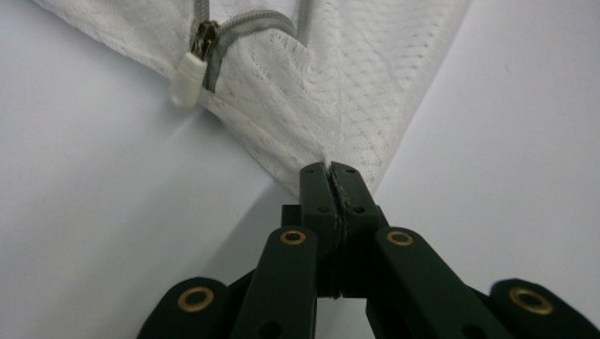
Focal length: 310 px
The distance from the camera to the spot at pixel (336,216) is 3 inches.
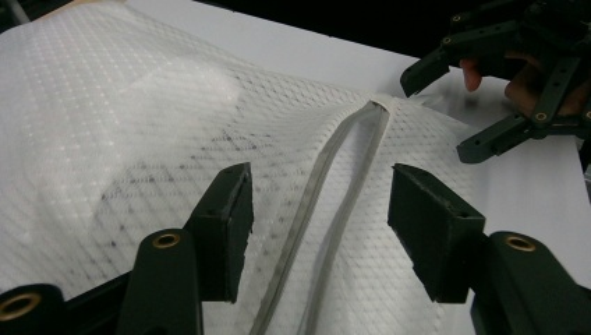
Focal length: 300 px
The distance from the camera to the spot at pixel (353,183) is 9 inches.
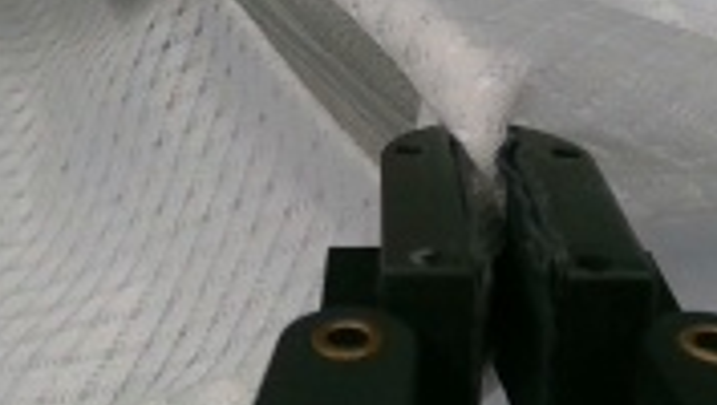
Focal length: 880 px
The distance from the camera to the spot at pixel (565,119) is 5 inches.
